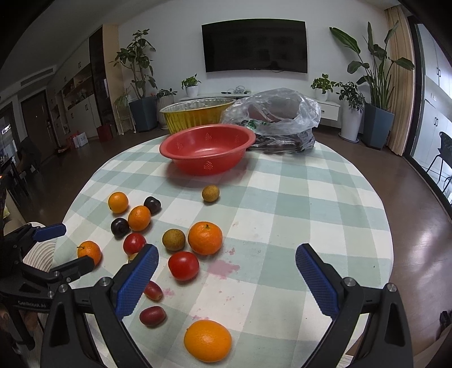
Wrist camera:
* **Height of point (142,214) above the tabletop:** 3 centimeters.
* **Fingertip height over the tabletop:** 7 centimeters.
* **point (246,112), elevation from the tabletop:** 8 centimeters.
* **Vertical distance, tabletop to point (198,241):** 3 centimeters.
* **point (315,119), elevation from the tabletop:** 10 centimeters.
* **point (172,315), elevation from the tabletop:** 0 centimeters.
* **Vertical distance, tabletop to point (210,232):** 3 centimeters.
